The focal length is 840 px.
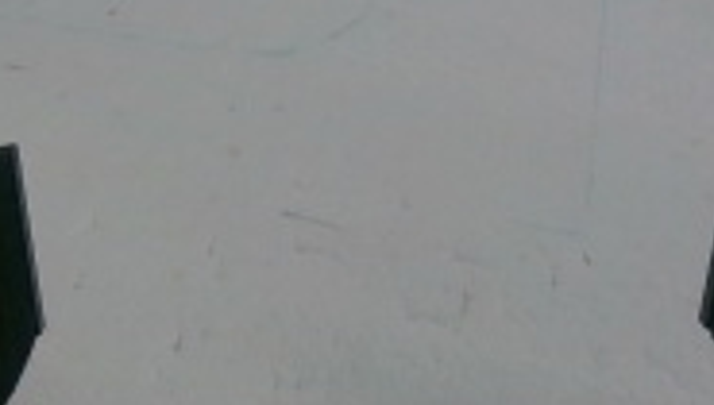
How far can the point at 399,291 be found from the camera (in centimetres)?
17.2

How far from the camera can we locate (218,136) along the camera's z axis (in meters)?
0.21

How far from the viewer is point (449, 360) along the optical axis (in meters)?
0.16

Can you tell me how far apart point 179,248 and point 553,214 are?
84 millimetres

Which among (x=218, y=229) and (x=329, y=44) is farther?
(x=329, y=44)

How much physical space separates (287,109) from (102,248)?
6.6 centimetres

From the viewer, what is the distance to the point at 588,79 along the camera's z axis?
238mm

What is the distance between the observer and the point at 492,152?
21.0 centimetres

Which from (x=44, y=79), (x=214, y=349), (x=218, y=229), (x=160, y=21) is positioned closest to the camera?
(x=214, y=349)

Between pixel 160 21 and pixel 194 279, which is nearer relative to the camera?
pixel 194 279

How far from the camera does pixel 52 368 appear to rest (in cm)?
15.3

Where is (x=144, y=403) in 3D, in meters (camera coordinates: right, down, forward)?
(-0.038, 0.036, 0.148)

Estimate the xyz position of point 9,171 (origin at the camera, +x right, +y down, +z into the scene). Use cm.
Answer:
(-4.2, -0.4, 9.8)

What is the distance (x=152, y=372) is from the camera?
154 millimetres

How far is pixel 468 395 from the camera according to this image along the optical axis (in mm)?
153

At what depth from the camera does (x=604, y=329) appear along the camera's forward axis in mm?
167

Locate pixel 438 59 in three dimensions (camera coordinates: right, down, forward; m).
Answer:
(0.023, -0.041, 0.244)

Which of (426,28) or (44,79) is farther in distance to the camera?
(426,28)

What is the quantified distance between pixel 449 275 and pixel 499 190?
0.105ft

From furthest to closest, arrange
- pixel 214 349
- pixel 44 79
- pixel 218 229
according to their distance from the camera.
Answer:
pixel 44 79
pixel 218 229
pixel 214 349

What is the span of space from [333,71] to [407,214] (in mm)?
63

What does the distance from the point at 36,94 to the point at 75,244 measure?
6.4cm
